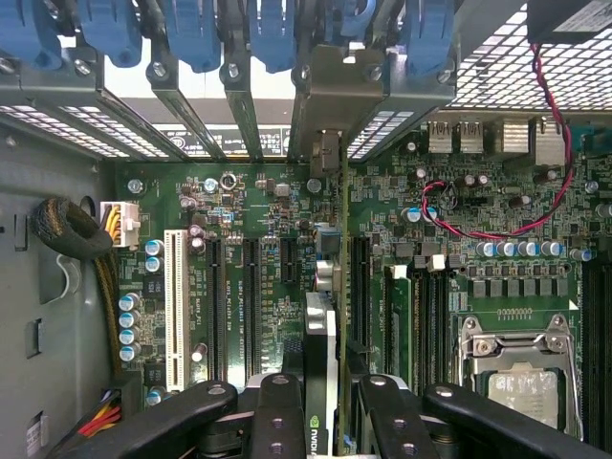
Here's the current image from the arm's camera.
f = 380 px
The processor socket near (521, 383) appears at a camera distance of 9 in.
Checking the spot at (247, 83) against the spot at (22, 435), the one with less depth is the spot at (247, 83).
Along the camera's viewing axis, the green motherboard near (257, 205) is 8 in out.
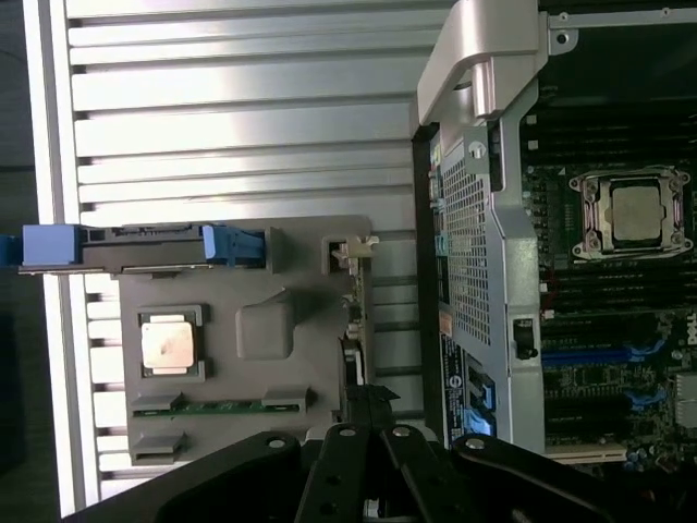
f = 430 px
The gpu near (351, 326) appears at a camera distance of 12 in.
Checking the spot at (492, 36) against the spot at (570, 177), the one with less depth is the spot at (492, 36).
Along the camera's viewing axis, the spot at (305, 27) is 14 in out.
